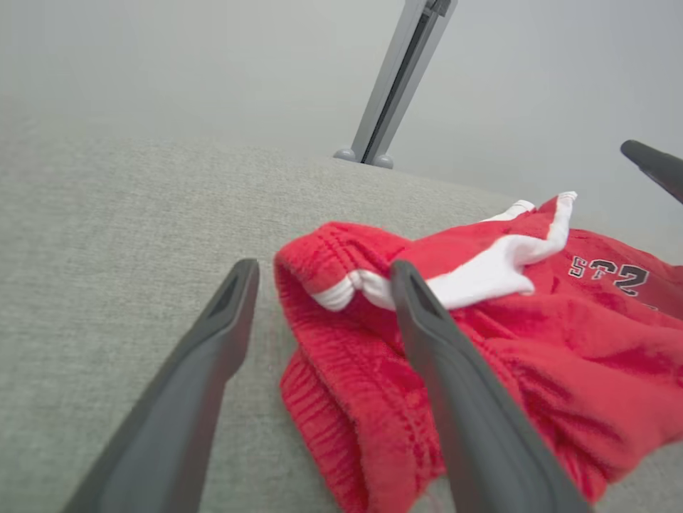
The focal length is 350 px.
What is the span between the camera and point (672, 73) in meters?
0.59

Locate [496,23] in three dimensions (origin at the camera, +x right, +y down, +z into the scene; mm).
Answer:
(231, -346, 500)

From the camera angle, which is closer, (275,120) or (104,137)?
(104,137)

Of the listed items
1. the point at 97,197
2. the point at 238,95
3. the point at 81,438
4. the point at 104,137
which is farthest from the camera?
the point at 238,95

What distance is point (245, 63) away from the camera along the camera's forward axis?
0.48 meters

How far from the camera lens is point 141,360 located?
0.405 feet

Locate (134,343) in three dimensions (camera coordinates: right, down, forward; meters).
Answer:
(-0.076, 0.032, 0.127)

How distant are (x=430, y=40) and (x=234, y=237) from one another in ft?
1.62

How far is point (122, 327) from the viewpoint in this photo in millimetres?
129

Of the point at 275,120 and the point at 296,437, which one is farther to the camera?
the point at 275,120

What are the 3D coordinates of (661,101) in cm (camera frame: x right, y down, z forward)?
(60.6, -29.3, 63.1)

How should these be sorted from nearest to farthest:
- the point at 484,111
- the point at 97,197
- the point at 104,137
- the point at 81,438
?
the point at 81,438 < the point at 97,197 < the point at 104,137 < the point at 484,111

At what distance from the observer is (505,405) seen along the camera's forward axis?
64 mm

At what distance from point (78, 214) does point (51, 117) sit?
107 mm

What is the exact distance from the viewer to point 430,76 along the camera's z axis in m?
0.55

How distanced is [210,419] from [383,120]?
0.60m

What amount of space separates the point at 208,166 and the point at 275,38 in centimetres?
33.9

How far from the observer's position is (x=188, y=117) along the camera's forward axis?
518 mm

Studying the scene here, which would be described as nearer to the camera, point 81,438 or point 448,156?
point 81,438

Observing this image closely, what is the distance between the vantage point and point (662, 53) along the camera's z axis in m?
0.57

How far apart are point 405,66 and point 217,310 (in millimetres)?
577

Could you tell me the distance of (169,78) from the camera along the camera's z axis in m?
0.47

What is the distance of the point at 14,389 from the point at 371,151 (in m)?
0.59
